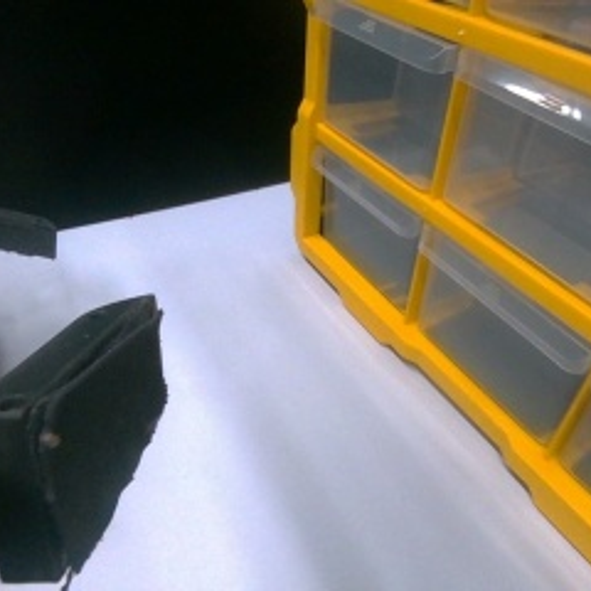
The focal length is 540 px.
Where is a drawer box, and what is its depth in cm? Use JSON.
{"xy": [572, 173], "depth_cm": 22.8}
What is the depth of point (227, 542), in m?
0.266
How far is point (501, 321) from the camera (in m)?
0.286
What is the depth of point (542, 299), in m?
0.253
